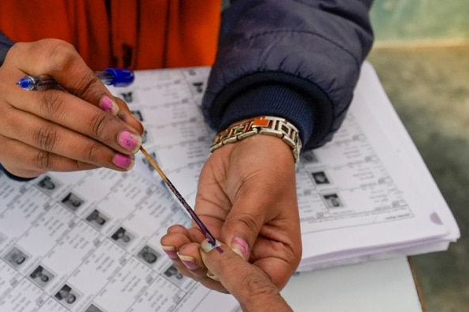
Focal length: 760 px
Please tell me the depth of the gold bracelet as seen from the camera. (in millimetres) 604
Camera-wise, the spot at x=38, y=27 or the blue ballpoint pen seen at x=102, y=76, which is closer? blue ballpoint pen seen at x=102, y=76
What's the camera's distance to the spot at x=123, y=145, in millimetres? 520
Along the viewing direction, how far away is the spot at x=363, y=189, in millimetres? 636
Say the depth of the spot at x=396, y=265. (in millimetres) 605
